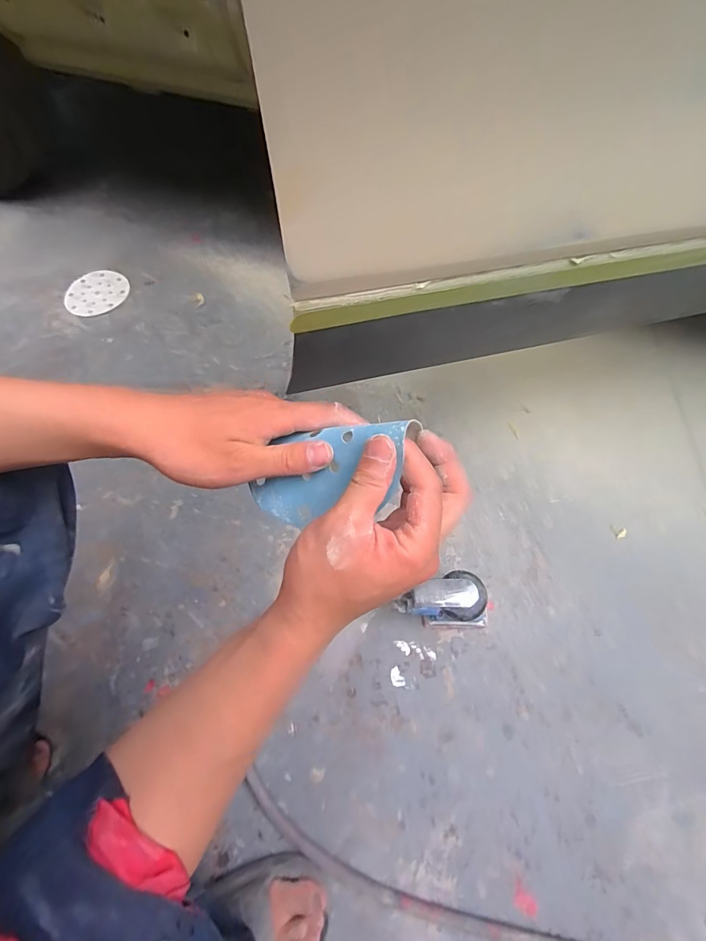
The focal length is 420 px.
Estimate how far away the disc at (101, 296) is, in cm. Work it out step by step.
Opposite edges: (63, 306), (129, 281)
Real span ≈ 16.2 cm
Span in the image = √((129 − 63)² + (306 − 281)²) = 71 px
Depth = focal length × real span ÷ span in the image = 420 × 16.2 ÷ 71 = 95.8 cm
